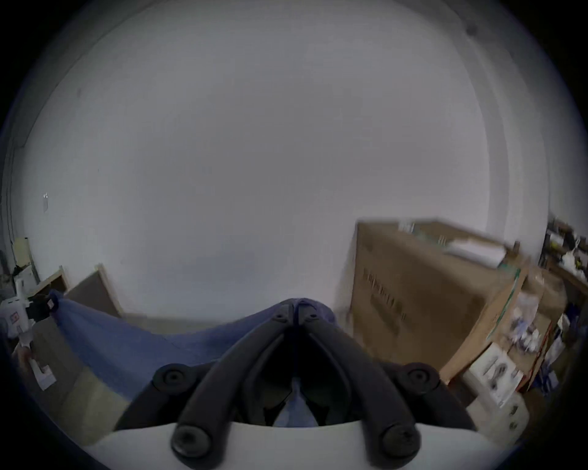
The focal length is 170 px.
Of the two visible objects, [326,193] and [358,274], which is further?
[358,274]

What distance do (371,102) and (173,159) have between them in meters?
0.883

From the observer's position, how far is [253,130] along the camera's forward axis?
579 mm

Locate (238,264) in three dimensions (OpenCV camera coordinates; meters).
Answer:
(-0.244, 0.128, 0.734)

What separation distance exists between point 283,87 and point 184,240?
0.772 metres

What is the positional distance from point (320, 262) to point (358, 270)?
0.180 metres

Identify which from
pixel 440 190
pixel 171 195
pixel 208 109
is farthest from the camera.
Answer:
pixel 440 190

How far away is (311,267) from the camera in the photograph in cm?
78.1

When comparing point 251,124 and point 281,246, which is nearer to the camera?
point 251,124

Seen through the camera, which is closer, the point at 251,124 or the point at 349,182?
the point at 251,124

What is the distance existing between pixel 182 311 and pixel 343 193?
1.027 m

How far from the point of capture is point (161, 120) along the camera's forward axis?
0.500 m

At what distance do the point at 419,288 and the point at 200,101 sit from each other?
996 millimetres

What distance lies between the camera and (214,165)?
602 mm

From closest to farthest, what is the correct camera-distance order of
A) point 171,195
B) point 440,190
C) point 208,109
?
point 208,109, point 171,195, point 440,190

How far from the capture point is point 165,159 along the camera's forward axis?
1.838 feet

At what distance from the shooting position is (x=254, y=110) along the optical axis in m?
0.554

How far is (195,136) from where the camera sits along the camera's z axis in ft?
1.816

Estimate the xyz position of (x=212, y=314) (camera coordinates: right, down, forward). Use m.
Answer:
(-0.429, 0.420, 0.799)

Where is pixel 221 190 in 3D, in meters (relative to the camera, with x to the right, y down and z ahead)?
(-0.285, -0.178, 0.636)

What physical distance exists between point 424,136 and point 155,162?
1279mm

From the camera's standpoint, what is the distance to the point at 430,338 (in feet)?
0.951

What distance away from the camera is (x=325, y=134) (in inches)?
24.01
